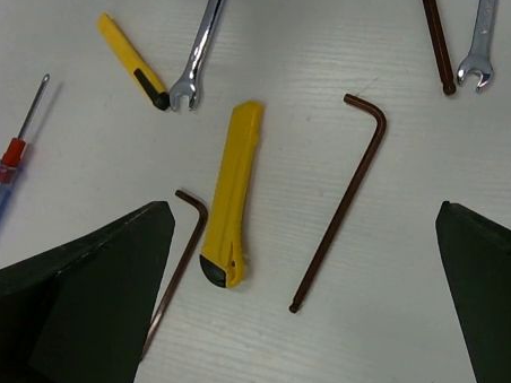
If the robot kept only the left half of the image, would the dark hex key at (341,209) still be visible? No
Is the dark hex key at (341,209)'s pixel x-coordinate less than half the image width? No
